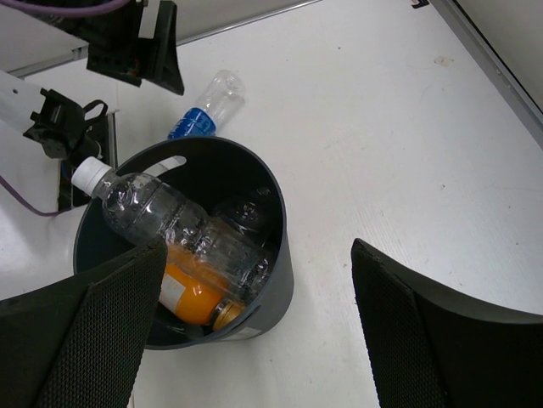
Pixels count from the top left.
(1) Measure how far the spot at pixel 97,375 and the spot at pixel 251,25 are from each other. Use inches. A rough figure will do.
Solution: Somewhere around 31 in.
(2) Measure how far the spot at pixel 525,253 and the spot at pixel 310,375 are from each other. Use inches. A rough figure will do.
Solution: Somewhere around 14 in.
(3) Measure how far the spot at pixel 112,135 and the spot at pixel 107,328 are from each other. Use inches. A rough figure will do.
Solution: Somewhere around 26 in.
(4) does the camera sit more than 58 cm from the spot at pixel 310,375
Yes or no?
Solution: no
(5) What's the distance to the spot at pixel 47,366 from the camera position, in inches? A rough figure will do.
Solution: The depth is 3 in.
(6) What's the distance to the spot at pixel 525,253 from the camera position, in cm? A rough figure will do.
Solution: 46 cm, roughly.
